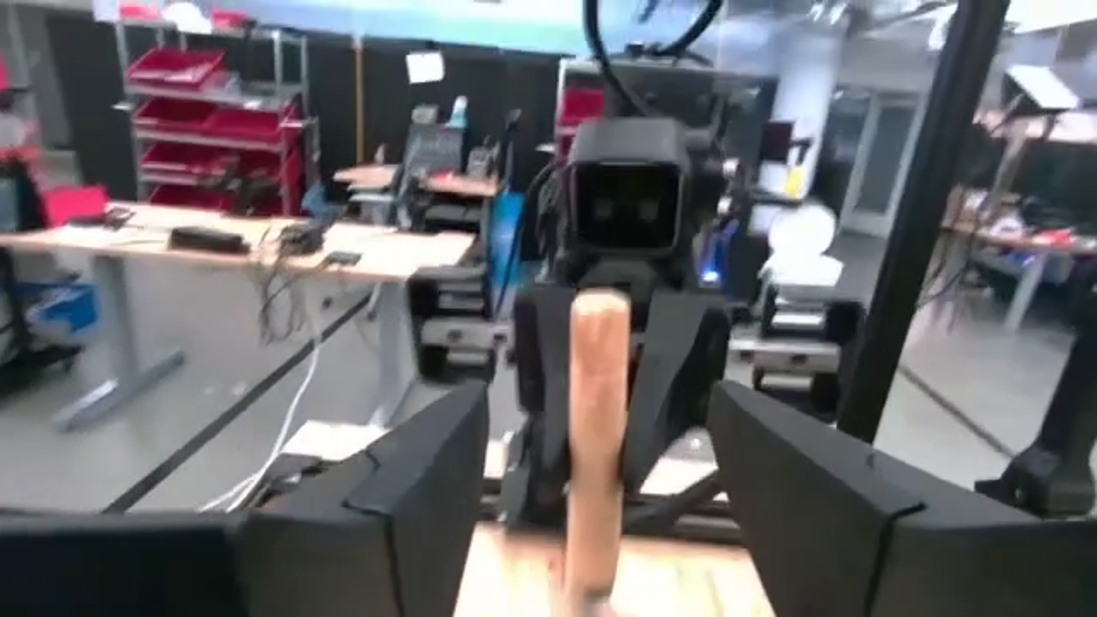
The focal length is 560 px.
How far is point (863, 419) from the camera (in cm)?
64.7
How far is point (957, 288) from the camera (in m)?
5.047
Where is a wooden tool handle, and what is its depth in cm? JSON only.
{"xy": [600, 307], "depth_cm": 14.9}
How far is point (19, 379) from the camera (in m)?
2.516
